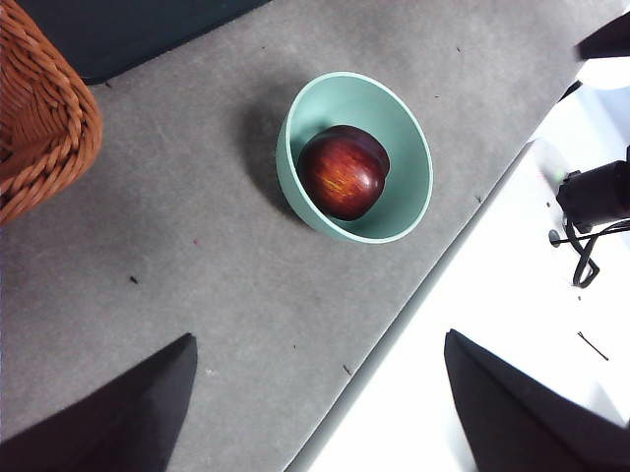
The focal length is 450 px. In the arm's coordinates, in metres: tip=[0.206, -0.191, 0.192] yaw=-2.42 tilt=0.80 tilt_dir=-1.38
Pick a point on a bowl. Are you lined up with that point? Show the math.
Bowl: at (338, 97)
Where the gripper would land if lowered straight down: (193, 364)
Gap right in the image ≈ 0.082 m
Gap up in the image ≈ 0.189 m
Image right, in the arm's axes = (cos(yaw), sin(yaw)) = (cos(-2.42), sin(-2.42)) = (-0.751, -0.661)
Image up, in the arm's axes = (-sin(yaw), cos(yaw)) = (0.661, -0.751)
Move = gap right × image right + gap up × image up = 0.082 × (-0.751, -0.661) + 0.189 × (0.661, -0.751) = (0.063, -0.196) m
Target = tip + move = (0.206, -0.191) + (0.063, -0.196) = (0.269, -0.387) m
Length of the move = √(0.063² + (-0.196)²) = 0.206 m
Lined up (within 0.02 m)? 0.206 ≥ 0.02, so no
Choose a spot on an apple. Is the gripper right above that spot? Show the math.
Apple: at (342, 162)
Where the gripper would land if lowered straight down: (193, 364)
Gap right in the image ≈ 0.072 m
Gap up in the image ≈ 0.124 m
Image right, in the arm's axes = (cos(yaw), sin(yaw)) = (cos(-2.42), sin(-2.42)) = (-0.751, -0.661)
Image up, in the arm's axes = (-sin(yaw), cos(yaw)) = (0.661, -0.751)
Move = gap right × image right + gap up × image up = 0.072 × (-0.751, -0.661) + 0.124 × (0.661, -0.751) = (0.028, -0.141) m
Target = tip + move = (0.206, -0.191) + (0.028, -0.141) = (0.234, -0.332) m
Length of the move = √(0.028² + (-0.141)²) = 0.144 m
Lined up (within 0.02 m)? 0.144 ≥ 0.02, so no
